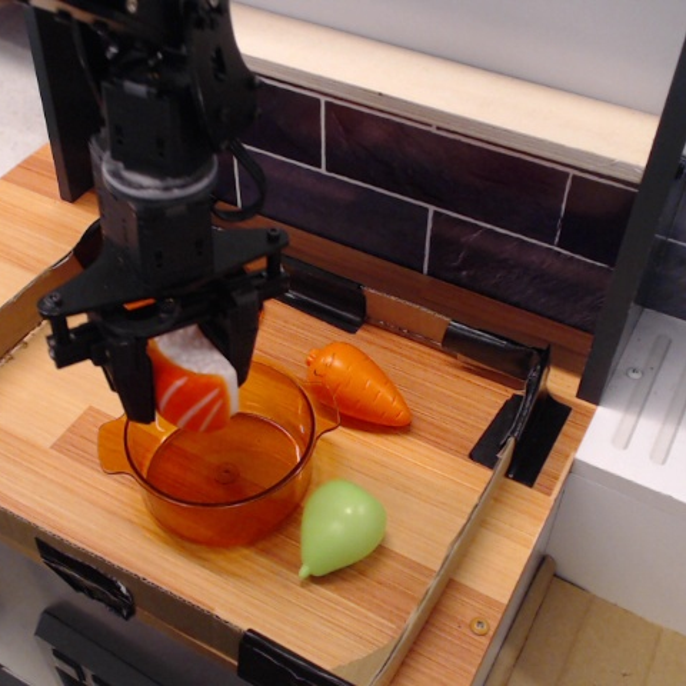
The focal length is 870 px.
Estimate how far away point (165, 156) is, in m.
0.285
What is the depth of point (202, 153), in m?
0.298
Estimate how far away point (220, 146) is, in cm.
29.2
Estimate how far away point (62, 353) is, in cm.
32.3
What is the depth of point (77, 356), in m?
0.328
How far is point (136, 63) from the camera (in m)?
0.282
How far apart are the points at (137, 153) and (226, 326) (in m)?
0.090
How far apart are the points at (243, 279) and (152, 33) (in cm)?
12.3
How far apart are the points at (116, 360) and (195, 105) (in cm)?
10.5
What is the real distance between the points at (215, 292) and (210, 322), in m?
0.024
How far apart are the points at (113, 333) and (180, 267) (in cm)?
3.5
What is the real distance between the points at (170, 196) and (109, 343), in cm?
6.5
